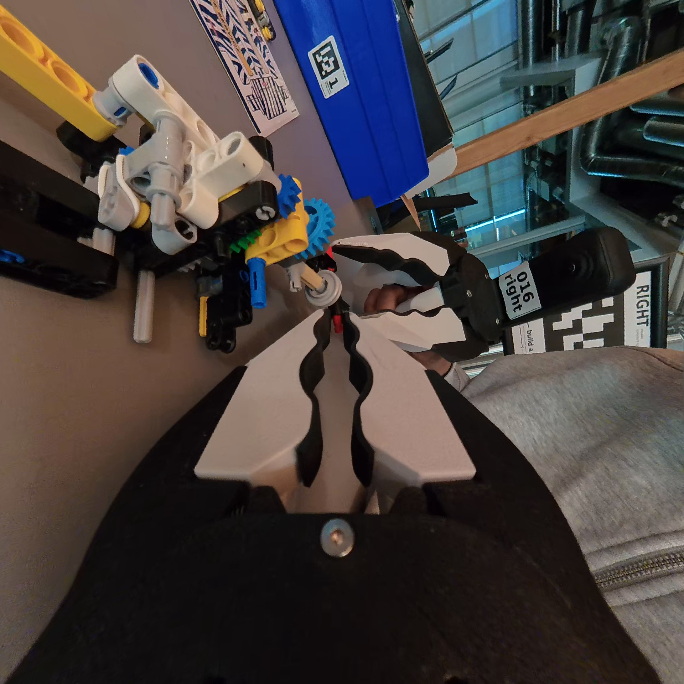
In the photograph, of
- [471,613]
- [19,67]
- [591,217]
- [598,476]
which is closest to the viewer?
[471,613]

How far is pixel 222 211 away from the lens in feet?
0.267

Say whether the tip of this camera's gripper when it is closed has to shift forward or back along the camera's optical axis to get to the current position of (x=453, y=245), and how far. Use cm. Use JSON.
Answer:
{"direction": "forward", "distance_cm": 7.3}

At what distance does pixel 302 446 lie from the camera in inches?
2.76

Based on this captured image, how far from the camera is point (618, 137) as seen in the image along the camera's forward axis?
2.914m

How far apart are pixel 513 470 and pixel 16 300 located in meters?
0.123

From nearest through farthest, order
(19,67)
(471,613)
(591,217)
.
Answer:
(471,613)
(19,67)
(591,217)

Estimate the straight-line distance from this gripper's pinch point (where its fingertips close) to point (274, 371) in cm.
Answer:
6.7

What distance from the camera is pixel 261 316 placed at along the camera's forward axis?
0.504ft

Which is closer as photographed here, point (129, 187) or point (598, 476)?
point (129, 187)

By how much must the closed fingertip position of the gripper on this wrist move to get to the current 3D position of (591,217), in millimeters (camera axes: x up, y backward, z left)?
(1435, -3199, -2910)

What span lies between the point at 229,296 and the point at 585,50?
5.936 meters

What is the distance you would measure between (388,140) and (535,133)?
2.732 meters

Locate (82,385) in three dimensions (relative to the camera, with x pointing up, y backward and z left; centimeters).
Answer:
(-1.2, -7.6, 6.9)

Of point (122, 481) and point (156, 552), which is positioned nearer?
point (156, 552)

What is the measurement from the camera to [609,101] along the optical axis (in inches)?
80.18

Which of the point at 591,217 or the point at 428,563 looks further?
the point at 591,217

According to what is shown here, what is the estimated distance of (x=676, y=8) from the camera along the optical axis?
2.441m

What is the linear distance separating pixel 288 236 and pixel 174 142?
36 mm

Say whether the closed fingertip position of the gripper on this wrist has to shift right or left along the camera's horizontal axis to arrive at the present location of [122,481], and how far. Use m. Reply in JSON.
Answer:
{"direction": "left", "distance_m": 0.061}

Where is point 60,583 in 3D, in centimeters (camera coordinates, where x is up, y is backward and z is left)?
(-5.5, -6.5, 6.4)

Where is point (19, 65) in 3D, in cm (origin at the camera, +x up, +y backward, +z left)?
(6.1, -6.4, 7.2)

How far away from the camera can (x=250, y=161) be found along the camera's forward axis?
0.242ft

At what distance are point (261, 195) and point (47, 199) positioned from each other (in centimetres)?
4.9

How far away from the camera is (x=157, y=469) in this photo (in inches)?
2.54

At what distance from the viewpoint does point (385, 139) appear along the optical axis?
0.331m

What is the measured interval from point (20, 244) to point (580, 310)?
865mm
